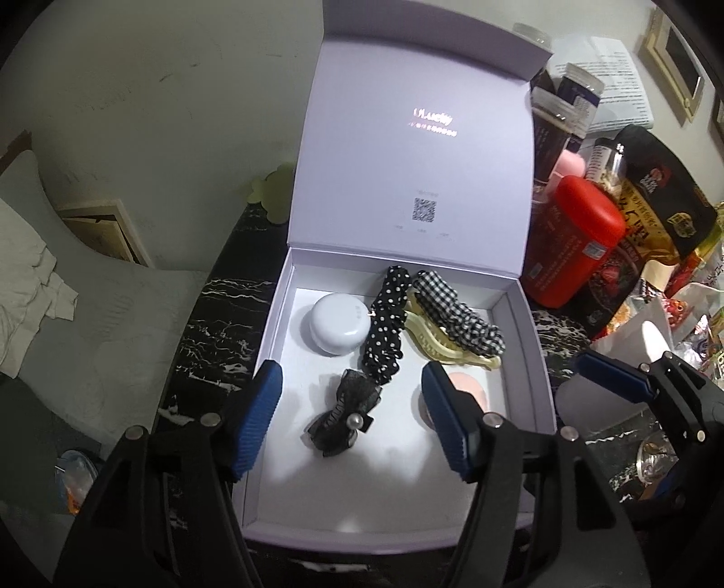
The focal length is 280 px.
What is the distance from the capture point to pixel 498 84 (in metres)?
0.195

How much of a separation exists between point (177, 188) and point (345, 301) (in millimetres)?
490

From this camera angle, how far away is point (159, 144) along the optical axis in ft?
1.267

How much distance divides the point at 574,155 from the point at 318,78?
0.321 metres

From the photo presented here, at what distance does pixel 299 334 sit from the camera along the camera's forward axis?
0.242 meters

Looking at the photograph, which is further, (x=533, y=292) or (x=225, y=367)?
(x=533, y=292)

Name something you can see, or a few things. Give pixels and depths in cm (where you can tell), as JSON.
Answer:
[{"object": "white round case", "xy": [337, 324], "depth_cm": 21.4}, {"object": "open lilac gift box", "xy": [272, 326], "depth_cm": 19.4}, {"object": "pink round compact", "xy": [471, 389]}, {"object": "black bow clip", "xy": [346, 412], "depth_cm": 17.4}, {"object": "gingham scrunchie", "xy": [457, 312], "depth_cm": 21.3}, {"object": "polka-dot scrunchie", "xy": [387, 326], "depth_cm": 22.4}]

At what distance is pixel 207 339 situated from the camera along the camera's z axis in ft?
0.756

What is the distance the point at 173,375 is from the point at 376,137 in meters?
0.274

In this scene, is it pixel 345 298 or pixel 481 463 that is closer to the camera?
pixel 481 463

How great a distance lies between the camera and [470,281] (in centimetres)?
24.8

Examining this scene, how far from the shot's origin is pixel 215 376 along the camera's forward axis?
8.32 inches

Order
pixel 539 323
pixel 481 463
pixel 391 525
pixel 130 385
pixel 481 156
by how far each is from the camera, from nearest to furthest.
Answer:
1. pixel 481 463
2. pixel 391 525
3. pixel 481 156
4. pixel 539 323
5. pixel 130 385

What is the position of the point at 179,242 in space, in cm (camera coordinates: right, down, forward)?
(-43.8, -11.9, 59.8)

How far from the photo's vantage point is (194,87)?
12.16 inches

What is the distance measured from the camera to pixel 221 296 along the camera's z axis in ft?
0.857

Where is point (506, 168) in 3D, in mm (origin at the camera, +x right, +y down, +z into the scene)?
(144, -114, 214)

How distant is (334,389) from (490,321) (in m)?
0.178
